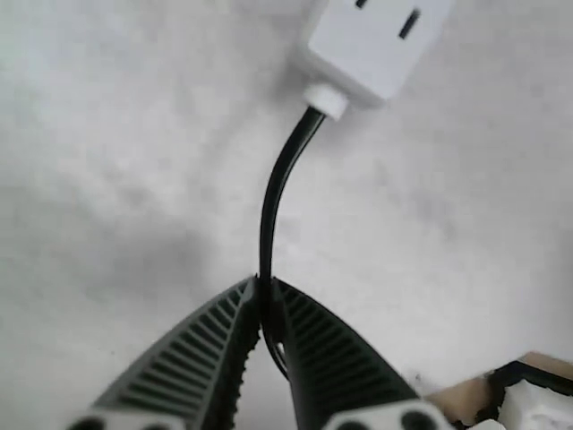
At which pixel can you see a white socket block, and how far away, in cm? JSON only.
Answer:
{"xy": [375, 37], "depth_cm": 7.2}

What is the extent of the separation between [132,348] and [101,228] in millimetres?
55

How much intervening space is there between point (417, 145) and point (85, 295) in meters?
0.12

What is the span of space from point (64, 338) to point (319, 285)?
0.10 m

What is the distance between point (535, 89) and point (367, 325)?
0.10 metres

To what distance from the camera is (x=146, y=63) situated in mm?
103

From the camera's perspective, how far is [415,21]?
73 millimetres

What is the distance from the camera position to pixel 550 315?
16.8 centimetres

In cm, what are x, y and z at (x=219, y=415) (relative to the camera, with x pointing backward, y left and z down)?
(-8.5, 1.2, 4.2)

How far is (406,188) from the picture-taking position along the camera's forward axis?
0.13m

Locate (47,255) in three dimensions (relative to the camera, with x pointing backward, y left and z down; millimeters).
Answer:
(-132, 74, 15)

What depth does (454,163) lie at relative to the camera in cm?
12.6

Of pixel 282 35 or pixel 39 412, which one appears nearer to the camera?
pixel 282 35

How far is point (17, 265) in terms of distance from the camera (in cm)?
13.3

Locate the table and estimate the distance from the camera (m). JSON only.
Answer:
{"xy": [107, 179], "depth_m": 0.119}

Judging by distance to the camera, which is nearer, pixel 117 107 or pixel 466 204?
pixel 117 107

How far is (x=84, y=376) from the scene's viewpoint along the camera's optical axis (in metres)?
0.16

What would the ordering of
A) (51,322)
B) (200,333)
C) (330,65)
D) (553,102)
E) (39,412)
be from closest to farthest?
(330,65) → (200,333) → (553,102) → (51,322) → (39,412)

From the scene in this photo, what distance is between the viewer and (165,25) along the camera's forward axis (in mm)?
99

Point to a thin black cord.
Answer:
(270,206)
